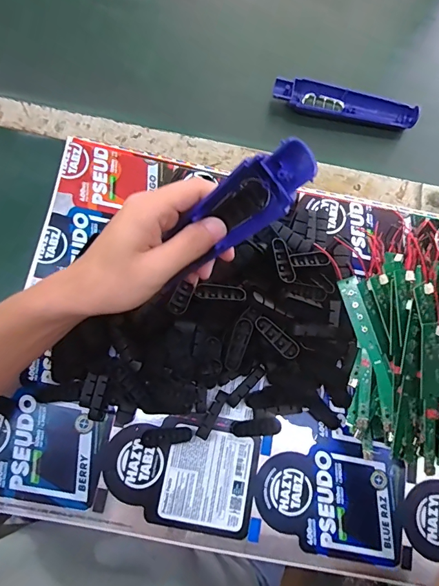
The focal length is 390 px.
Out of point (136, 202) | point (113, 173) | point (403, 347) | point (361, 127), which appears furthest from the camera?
point (361, 127)

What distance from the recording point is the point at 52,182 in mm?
427

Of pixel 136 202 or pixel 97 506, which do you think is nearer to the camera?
pixel 136 202

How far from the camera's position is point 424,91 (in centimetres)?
51.4

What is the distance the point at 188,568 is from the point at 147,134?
51.4cm

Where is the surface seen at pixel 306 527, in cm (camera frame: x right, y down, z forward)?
(8.2, 22.0, 37.0)

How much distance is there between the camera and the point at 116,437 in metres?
0.380

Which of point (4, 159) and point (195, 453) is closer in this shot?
point (195, 453)

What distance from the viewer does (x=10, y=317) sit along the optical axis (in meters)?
0.283

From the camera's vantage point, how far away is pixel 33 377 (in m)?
0.387

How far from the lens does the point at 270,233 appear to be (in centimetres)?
40.2

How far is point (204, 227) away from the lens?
0.279m

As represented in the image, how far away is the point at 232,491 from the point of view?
14.70 inches

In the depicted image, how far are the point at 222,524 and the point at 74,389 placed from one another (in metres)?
0.187

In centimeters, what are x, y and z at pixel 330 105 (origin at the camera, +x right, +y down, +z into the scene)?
(13.7, -23.1, 48.8)

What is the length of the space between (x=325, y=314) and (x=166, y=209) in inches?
8.11

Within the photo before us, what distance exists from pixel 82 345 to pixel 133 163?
204mm

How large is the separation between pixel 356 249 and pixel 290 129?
178 mm

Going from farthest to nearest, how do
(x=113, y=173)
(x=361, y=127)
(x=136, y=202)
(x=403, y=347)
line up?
(x=361, y=127), (x=113, y=173), (x=403, y=347), (x=136, y=202)

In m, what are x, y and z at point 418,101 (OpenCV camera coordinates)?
(0.258, -0.248, 0.512)

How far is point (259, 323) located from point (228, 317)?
3.0 centimetres

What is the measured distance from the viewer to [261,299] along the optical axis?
37.5cm

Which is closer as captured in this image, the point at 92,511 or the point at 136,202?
the point at 136,202
